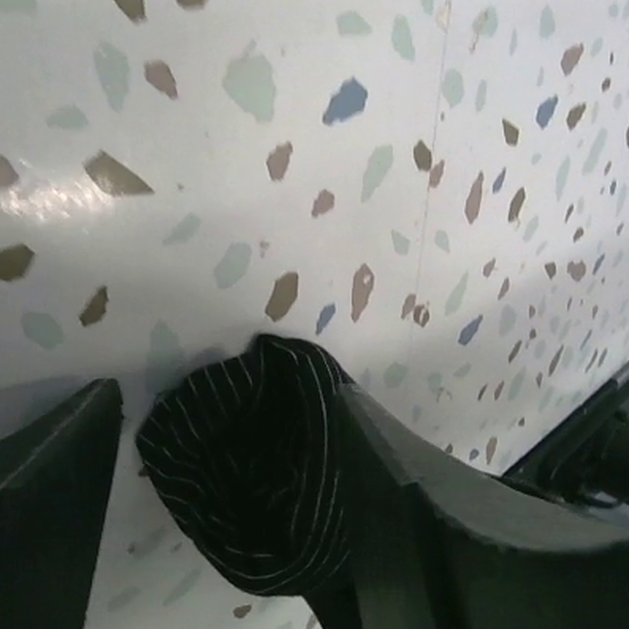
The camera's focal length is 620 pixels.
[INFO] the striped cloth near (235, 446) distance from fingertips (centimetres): 3.0
